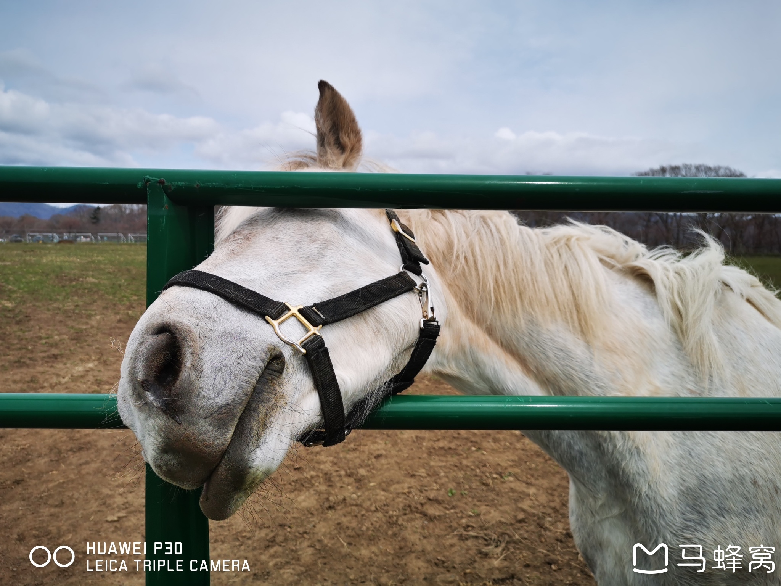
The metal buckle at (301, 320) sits 59 centimetres from the camera.
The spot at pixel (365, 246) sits 70 centimetres from the camera.
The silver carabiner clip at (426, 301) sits 72 centimetres from the camera.
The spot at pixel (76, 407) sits 56 centimetres from the camera.
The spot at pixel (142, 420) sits 53 centimetres from the camera.
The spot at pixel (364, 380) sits 65 centimetres from the camera.
